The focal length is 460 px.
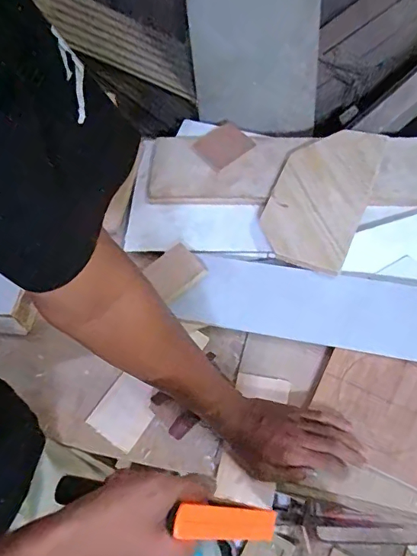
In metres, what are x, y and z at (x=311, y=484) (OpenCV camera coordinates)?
(0.126, 0.249, 0.524)

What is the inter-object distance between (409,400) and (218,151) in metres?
0.478

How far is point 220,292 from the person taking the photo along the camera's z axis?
652 mm

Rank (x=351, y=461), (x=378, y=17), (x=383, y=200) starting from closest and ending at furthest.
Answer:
1. (x=351, y=461)
2. (x=383, y=200)
3. (x=378, y=17)

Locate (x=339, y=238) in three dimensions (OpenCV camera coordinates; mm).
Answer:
(186, -52, 630)

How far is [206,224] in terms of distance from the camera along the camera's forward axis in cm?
72.2

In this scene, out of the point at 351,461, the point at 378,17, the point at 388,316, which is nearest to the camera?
the point at 351,461

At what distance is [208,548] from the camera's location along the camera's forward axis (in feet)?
3.754

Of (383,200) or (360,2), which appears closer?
(383,200)

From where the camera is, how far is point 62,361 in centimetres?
65.4

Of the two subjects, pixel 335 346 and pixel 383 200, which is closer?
pixel 335 346

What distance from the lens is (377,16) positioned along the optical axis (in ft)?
3.334

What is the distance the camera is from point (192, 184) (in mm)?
744

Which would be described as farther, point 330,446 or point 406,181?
point 406,181

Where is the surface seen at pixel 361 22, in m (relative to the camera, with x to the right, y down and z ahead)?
(0.348, -0.561, 1.036)

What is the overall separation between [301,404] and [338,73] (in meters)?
0.826

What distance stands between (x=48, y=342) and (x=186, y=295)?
0.204 m

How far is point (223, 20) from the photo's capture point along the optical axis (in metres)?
0.853

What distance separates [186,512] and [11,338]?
44.6 cm

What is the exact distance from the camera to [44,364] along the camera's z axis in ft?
2.147

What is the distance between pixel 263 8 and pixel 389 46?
352mm

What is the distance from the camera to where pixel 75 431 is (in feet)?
1.972

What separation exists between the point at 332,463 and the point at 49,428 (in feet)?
1.187
